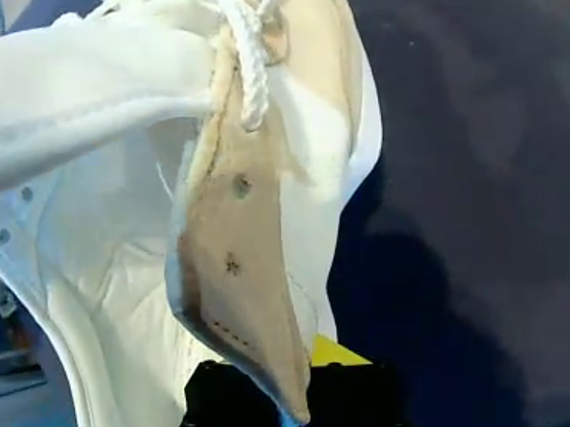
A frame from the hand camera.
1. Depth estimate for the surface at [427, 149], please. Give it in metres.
Approximately 0.215 m.
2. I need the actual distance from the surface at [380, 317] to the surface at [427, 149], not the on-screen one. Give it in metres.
Around 0.125 m, point to point.
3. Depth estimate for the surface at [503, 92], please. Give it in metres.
That's 0.202 m.
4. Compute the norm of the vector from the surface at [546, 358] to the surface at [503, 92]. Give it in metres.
That's roughly 0.215 m.
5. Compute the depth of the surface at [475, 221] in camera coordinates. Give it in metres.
Maybe 0.201 m.
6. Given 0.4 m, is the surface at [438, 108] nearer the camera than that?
yes
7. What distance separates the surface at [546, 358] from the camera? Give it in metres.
It's roughly 0.172 m from the lens.
